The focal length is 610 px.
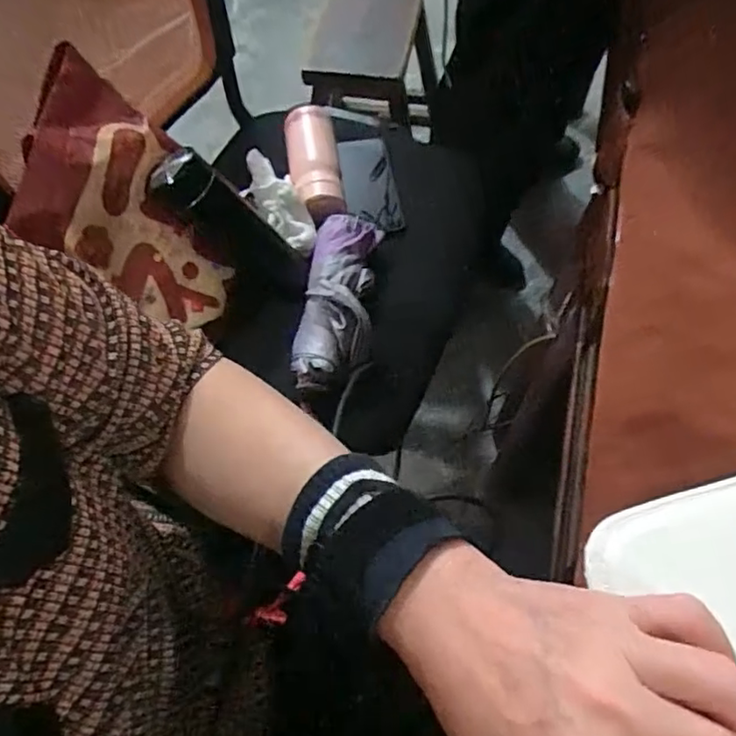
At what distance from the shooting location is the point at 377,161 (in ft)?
3.180

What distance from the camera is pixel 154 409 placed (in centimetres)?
32.3

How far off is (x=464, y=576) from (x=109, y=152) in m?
0.553

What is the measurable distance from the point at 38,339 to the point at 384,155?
781mm

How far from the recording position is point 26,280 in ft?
0.851

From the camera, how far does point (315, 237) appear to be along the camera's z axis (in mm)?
751

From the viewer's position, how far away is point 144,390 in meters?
0.313

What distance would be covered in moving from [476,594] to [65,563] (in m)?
0.171

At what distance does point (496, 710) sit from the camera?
0.223 metres

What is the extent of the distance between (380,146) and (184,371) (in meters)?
0.687

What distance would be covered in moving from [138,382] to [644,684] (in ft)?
0.836

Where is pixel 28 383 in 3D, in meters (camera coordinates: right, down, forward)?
(-0.141, 0.006, 0.255)

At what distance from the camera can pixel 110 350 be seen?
297 millimetres

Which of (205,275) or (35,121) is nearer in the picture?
(35,121)

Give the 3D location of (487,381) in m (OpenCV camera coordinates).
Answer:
(0.206, 0.023, 1.059)

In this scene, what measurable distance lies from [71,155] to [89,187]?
3.3 cm

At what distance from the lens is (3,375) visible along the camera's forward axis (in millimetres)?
240

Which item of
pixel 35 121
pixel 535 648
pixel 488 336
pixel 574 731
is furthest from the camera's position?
pixel 488 336

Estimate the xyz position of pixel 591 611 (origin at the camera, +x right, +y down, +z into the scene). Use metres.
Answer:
(0.087, 0.095, 0.240)

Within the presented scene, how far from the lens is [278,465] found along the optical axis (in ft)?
1.026

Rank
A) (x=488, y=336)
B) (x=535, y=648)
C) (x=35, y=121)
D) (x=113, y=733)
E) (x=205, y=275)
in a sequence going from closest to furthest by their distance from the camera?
1. (x=535, y=648)
2. (x=113, y=733)
3. (x=35, y=121)
4. (x=205, y=275)
5. (x=488, y=336)

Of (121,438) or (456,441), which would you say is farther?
(456,441)
